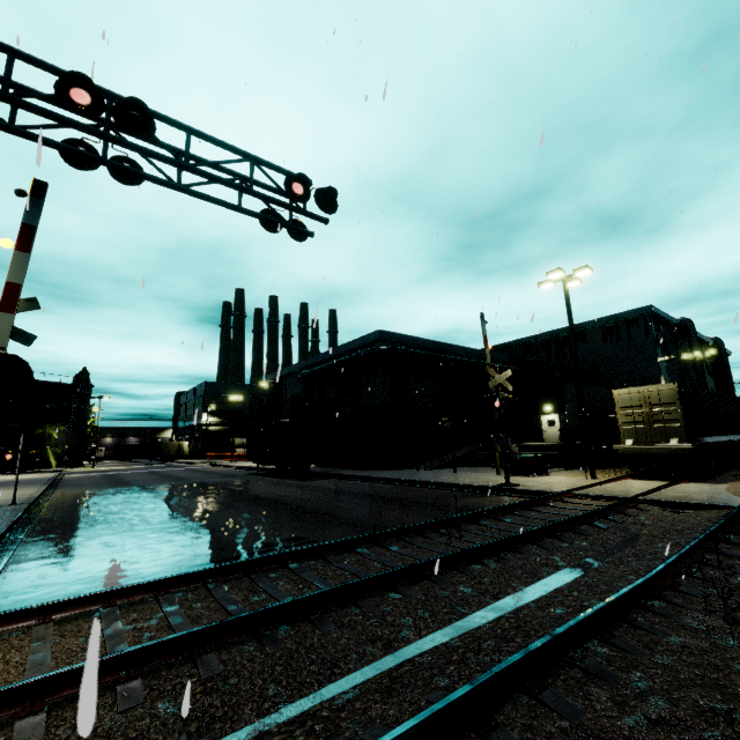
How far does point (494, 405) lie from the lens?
15.5 meters

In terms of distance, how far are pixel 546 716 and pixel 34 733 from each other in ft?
13.0

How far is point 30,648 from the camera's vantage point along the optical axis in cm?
413

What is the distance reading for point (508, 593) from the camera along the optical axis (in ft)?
17.9

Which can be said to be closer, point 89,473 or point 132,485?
point 132,485

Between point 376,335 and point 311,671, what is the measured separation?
85.1 feet

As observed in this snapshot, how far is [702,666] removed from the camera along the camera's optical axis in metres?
3.47

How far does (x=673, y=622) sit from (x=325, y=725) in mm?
4103

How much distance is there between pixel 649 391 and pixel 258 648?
19.2 m

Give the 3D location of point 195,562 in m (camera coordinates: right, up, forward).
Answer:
(-3.54, -3.92, 7.53)

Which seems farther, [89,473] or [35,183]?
[89,473]

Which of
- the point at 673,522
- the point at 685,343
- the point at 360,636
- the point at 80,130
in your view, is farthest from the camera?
the point at 685,343

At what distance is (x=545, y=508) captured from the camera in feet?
37.3

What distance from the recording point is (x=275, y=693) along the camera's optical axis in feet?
11.2

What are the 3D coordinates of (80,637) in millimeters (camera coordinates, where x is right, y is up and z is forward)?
(-3449, -3188, 4406)

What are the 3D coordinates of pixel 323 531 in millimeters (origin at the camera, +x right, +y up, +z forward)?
(-1246, -4291, 9844)

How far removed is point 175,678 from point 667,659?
4.75m

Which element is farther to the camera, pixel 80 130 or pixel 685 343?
pixel 685 343

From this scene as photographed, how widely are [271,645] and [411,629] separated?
1.64 m

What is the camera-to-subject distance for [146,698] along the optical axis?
3.27 metres

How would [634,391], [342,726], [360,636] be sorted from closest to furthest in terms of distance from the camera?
[342,726] → [360,636] → [634,391]

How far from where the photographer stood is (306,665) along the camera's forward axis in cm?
379

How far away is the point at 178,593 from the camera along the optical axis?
18.4 feet
